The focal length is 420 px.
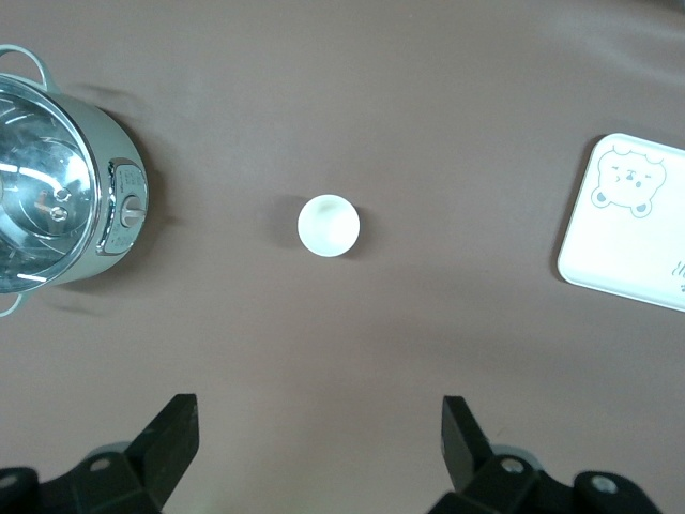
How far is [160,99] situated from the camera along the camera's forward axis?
1.881ft

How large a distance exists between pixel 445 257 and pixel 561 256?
168mm

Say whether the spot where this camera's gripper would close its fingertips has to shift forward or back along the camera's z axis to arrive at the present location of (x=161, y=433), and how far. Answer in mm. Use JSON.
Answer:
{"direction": "back", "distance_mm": 43}

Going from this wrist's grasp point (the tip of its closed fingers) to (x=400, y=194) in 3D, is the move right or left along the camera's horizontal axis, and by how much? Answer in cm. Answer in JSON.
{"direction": "right", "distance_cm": 8.9}

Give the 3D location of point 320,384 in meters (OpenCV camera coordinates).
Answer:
(-0.039, 0.188, 0.633)

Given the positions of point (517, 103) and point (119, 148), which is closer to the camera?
point (119, 148)

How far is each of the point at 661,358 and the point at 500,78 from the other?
0.491 meters

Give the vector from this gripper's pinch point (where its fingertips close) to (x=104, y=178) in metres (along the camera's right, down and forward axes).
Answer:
(-0.264, -0.157, 0.303)

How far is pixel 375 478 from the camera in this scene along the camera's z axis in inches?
25.78

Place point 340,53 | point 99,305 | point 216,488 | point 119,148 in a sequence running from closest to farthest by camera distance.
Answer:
point 119,148
point 340,53
point 99,305
point 216,488

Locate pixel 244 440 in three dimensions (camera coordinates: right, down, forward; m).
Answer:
(-0.158, 0.279, 0.643)

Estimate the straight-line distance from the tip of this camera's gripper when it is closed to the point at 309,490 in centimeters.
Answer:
58.0

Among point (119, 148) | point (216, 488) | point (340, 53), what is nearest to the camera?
point (119, 148)

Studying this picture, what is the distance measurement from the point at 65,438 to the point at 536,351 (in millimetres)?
739

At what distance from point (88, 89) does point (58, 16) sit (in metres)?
0.098

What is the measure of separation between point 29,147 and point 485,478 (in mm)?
605

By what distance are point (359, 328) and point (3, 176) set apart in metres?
0.492

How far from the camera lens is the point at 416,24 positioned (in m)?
0.565

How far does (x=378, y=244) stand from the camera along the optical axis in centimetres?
60.5

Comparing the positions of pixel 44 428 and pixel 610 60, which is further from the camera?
pixel 44 428

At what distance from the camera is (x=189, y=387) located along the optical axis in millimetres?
630

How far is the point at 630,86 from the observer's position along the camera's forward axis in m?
0.580

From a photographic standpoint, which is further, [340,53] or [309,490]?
[309,490]

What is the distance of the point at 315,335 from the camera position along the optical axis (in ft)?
2.041

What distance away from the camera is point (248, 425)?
64.0 cm

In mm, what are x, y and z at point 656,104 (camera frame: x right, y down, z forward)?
(441, -223, 584)

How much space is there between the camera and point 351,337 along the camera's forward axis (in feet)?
2.045
